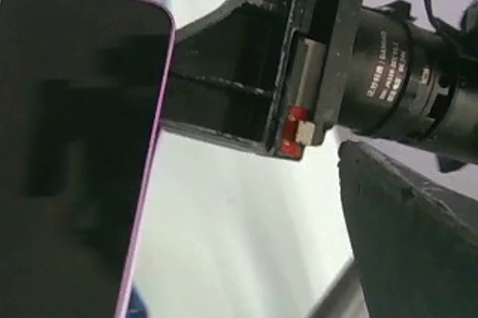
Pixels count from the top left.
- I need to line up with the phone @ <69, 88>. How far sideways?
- 1.5 inches to the left, roughly.
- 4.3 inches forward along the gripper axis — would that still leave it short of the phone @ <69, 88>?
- No.
